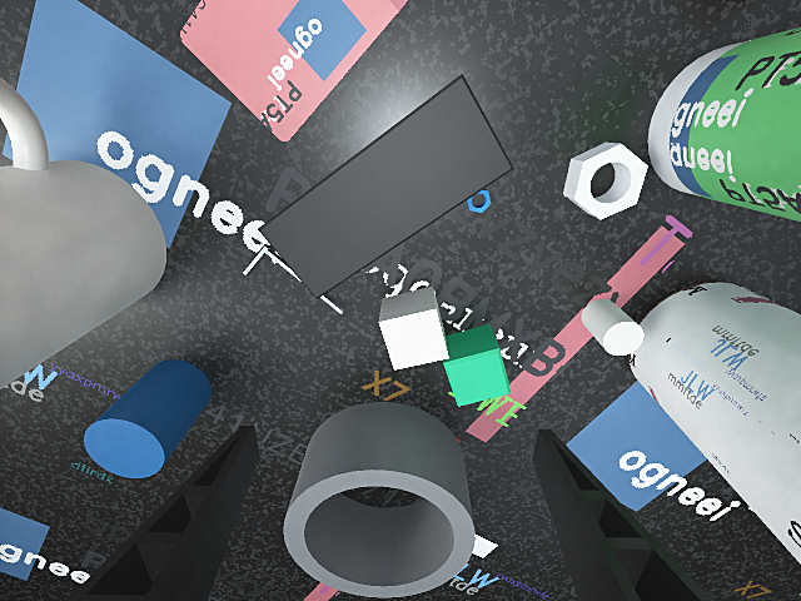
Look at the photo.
State the distance between the gripper fingertips and the cap near (x=612, y=327). 0.113 m
Follow the gripper's pointing line: does it get within 0.04 m of the block near (x=389, y=189)? True or false? false
left shift needed to align gripper with the block near (x=476, y=366)? True or false? false
What left/right and up/down correction puts the roll of tape near (x=381, y=535) dead ahead of the jaws? 0.011 m to the left and 0.143 m down
